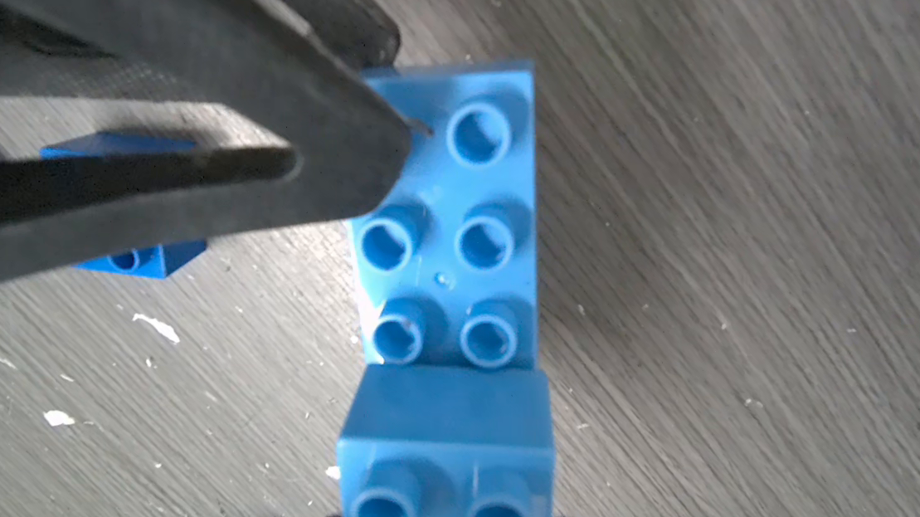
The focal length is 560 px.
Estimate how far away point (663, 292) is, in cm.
15.0
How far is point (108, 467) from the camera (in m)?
0.20
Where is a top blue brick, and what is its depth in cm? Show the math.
Position in the image: (443, 247)
Edges: (441, 71), (443, 365)
Apparent size = √((443 − 441)² + (365 − 71)²) = 294 px
Real size ≈ 4.4 cm
Depth = focal length × real size ÷ apparent size = 560 × 4.4 ÷ 294 = 8.4 cm
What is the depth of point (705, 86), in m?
0.13
